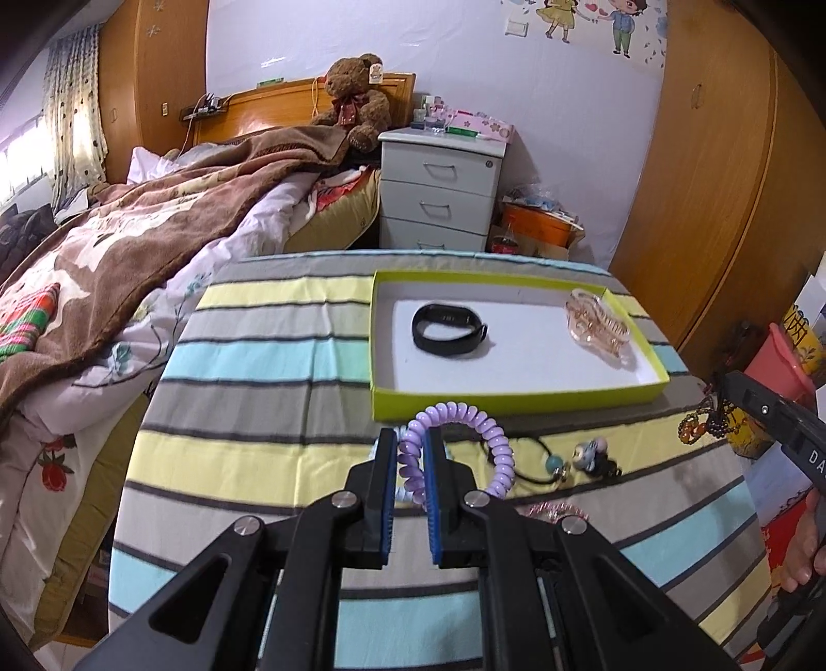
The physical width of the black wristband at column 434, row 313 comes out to three inches.
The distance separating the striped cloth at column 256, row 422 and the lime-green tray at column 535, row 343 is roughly ten inches.
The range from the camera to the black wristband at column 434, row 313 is eleven inches.
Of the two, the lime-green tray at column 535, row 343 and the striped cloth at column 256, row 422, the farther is the lime-green tray.
